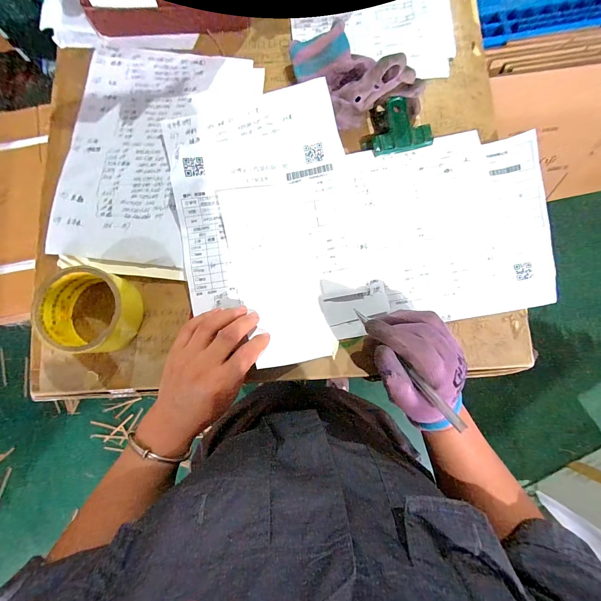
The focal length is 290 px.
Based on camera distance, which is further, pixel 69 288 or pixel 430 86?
pixel 430 86

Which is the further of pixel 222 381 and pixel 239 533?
pixel 222 381

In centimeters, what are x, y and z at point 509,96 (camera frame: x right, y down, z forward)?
(79.6, -77.5, 109.6)

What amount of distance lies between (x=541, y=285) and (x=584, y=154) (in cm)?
128.3

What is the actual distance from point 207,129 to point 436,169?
291 millimetres

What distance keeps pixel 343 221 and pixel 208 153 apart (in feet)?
0.586

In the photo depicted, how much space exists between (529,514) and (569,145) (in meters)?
1.424

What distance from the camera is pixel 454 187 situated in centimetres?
35.7

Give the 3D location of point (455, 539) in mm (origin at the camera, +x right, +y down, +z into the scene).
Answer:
(112, 173, 209)

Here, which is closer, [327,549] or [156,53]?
[327,549]

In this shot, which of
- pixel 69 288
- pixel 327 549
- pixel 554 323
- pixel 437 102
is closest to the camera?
pixel 327 549

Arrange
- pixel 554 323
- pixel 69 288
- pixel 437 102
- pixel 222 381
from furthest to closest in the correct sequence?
pixel 554 323
pixel 437 102
pixel 69 288
pixel 222 381

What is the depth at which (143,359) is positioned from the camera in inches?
13.07

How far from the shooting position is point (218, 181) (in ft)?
1.130

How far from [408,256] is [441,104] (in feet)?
0.725

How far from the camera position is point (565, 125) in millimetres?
1085

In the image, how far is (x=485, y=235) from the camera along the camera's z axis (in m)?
0.355

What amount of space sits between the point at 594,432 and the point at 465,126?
4.785 feet

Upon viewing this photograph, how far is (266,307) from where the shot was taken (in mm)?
335

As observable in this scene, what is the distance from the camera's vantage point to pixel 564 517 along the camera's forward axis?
104.8 cm

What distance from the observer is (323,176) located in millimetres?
351

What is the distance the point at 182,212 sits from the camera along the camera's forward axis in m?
0.340

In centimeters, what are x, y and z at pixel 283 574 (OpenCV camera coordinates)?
(-1.0, 17.0, 17.9)
